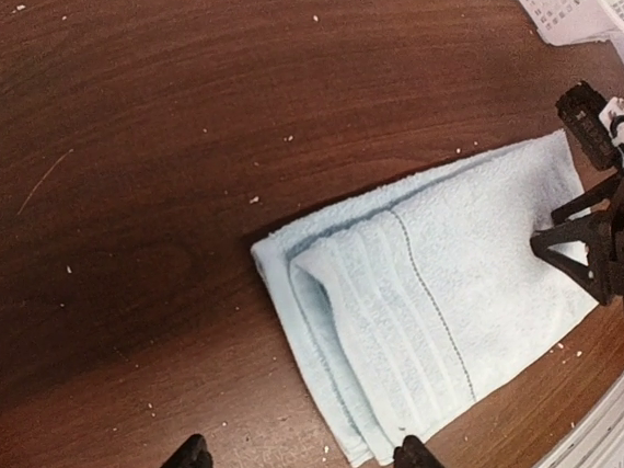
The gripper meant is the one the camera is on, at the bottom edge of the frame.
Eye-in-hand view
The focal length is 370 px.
> I want to point straight at the white perforated basket at pixel [568, 16]. In my camera view, up or down?
up
> Distance between end-effector fingertips and the towel at pixel [415, 299] (cm)? Digits only.
15.6
> How far is the white perforated basket at pixel [568, 16] from where the picture was taken (cm)? Digits only.
25.0
